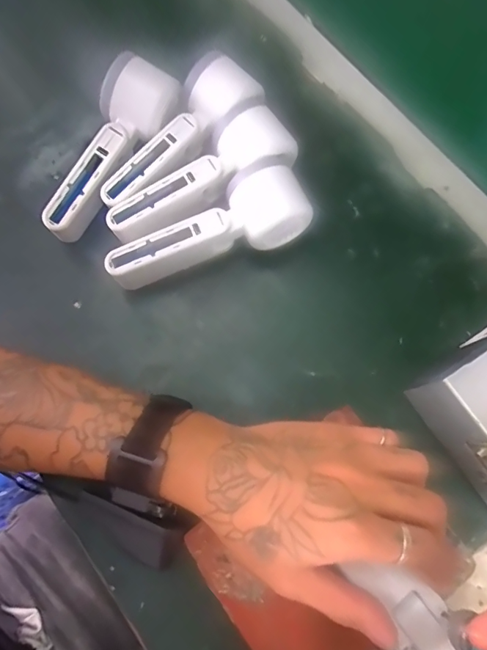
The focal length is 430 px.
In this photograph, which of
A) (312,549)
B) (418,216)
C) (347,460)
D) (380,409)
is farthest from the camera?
(418,216)

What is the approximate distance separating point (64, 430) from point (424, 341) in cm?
27.9

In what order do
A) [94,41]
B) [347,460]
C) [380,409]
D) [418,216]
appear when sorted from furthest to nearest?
[94,41]
[418,216]
[380,409]
[347,460]

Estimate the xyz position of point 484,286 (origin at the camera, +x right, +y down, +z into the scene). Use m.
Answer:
(0.202, -0.032, 0.361)

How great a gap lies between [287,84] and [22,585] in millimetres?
544

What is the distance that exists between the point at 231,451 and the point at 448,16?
1.725ft

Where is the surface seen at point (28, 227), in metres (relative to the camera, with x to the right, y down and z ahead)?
(-0.184, -0.084, 0.369)

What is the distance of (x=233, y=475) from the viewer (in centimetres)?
24.9

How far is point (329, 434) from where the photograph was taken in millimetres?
273

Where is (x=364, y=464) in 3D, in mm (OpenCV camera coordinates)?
(70, 81, 249)

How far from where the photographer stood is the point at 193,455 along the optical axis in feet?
0.852

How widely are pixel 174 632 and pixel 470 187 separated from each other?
435 millimetres

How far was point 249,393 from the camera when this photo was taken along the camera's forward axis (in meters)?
0.348

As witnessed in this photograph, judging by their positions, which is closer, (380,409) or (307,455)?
(307,455)

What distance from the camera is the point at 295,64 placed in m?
0.419

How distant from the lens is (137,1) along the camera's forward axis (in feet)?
2.337

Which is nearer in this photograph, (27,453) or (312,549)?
(312,549)

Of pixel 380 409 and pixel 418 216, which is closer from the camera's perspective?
pixel 380 409

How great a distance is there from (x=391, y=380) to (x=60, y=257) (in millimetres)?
294

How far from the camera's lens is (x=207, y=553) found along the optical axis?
27.8 cm

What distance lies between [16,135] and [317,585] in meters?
0.426

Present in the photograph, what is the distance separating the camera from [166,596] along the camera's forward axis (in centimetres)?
30.8

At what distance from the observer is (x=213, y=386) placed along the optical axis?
350 mm
